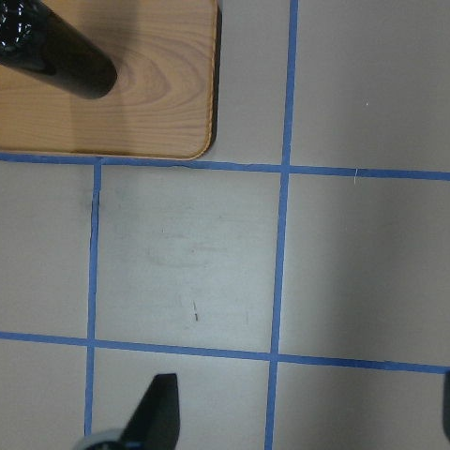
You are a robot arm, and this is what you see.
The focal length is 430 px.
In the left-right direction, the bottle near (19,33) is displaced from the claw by 9 inches to the left.
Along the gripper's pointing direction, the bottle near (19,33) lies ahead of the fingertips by 10 inches.
